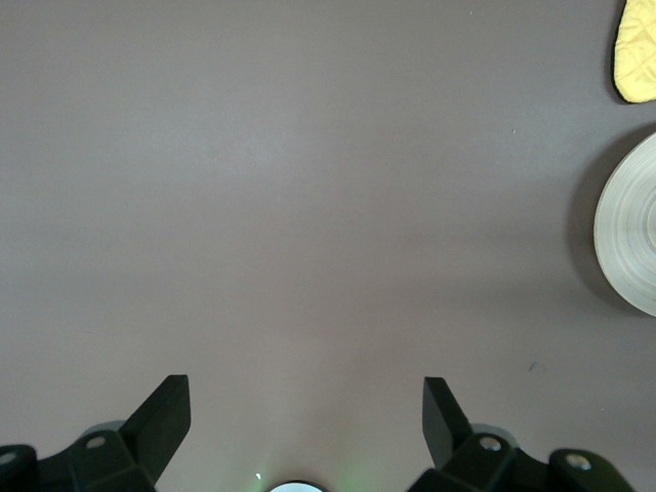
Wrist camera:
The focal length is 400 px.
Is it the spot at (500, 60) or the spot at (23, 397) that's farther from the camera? spot at (23, 397)
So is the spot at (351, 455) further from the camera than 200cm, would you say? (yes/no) no
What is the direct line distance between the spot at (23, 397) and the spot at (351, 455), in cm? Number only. 61.1
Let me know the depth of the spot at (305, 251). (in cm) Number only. 64.1
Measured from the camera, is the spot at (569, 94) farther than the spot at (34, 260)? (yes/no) no
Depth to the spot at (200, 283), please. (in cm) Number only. 66.4
